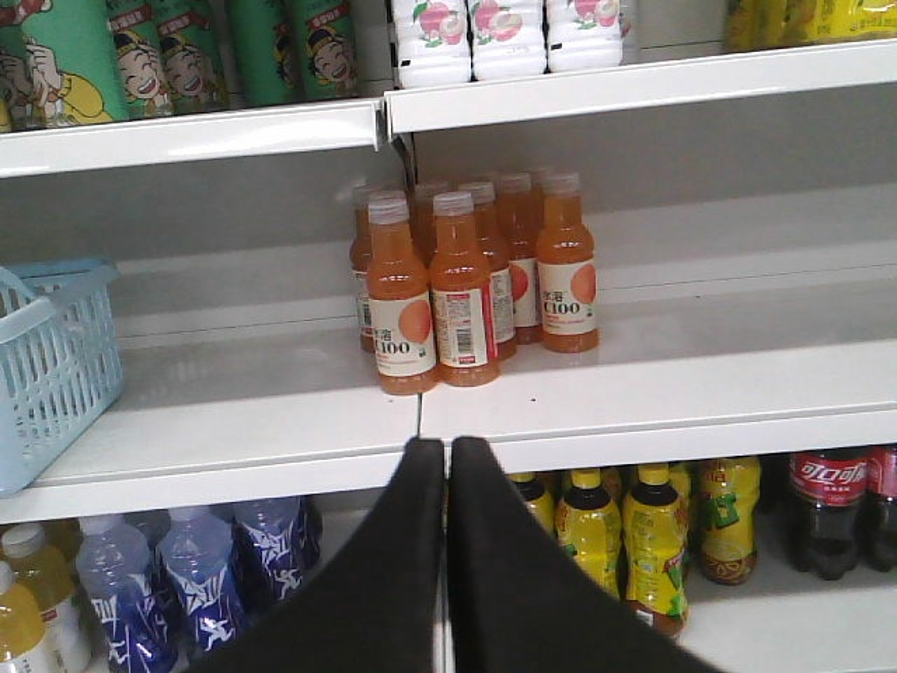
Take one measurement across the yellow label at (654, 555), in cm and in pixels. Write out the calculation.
Physical size ≈ 5.4 cm
Endpoints: (628, 555), (683, 555)
Apparent size = 683 − 628 = 55 px
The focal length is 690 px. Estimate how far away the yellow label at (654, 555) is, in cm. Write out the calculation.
Depth = focal length × physical size / apparent size = 690 × 5.4 / 55 = 67.7 cm
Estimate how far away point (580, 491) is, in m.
0.72
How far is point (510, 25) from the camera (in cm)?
57.9
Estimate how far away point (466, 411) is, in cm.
66.9
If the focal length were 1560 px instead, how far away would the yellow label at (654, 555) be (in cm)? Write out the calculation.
Depth = focal length × physical size / apparent size = 1560 × 5.4 / 55 = 153.2 cm
